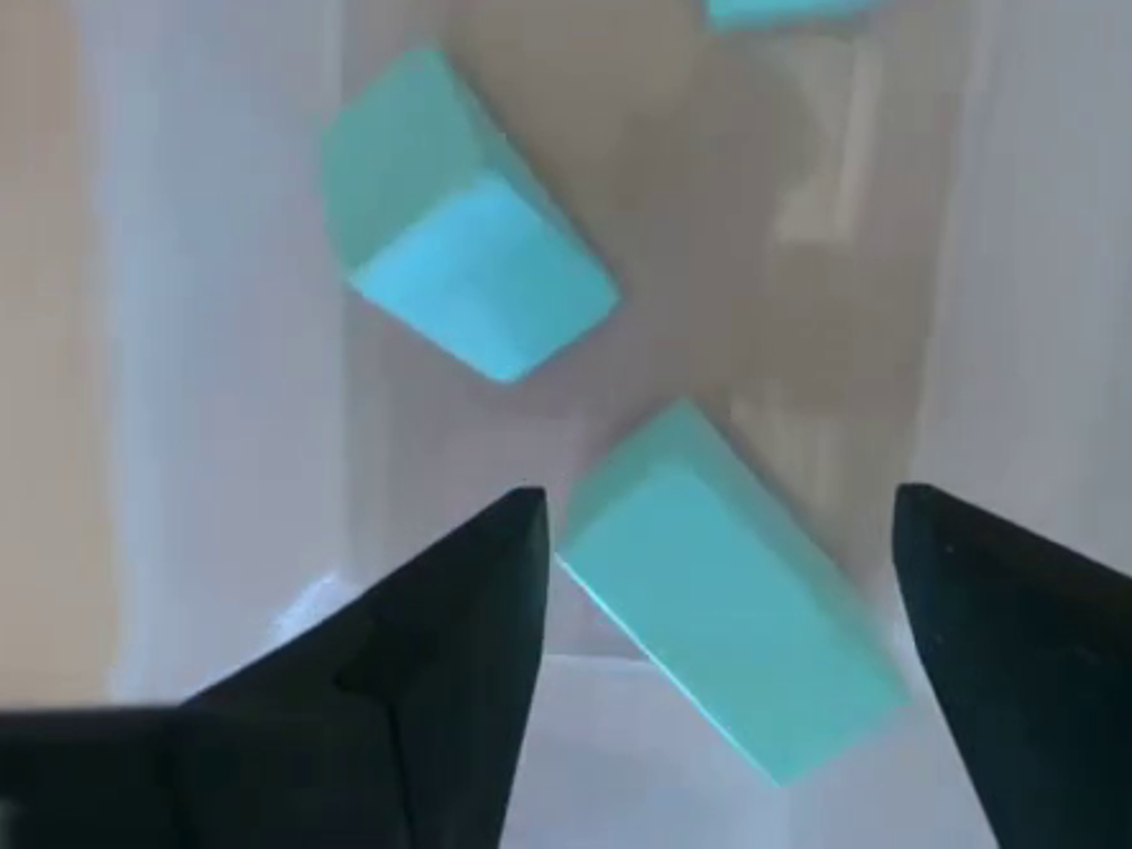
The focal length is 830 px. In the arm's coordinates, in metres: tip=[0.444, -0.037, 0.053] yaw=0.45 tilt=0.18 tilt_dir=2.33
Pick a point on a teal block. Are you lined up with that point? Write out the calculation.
Teal block: at (732, 586)
Where the gripper would land: (721, 458)
Gap right in the picture ≈ 0.002 m
Gap up in the picture ≈ -0.020 m
Picture right, in the arm's axes = (cos(yaw), sin(yaw)) = (cos(0.45), sin(0.45)) = (0.900, 0.435)
Picture up, in the arm's axes = (-sin(yaw), cos(yaw)) = (-0.435, 0.900)
Move = gap right * picture right + gap up * picture up = 0.002 * (0.900, 0.435) + (-0.020) * (-0.435, 0.900) = (0.010, -0.017) m
Target = tip + move = (0.444, -0.037) + (0.010, -0.017) = (0.454, -0.054) m
Distance to move = sqrt(0.010^2 + (-0.017)^2) = 0.01972 m
Lined up (within 0.02 m)? 0.01972 < 0.02, so yes
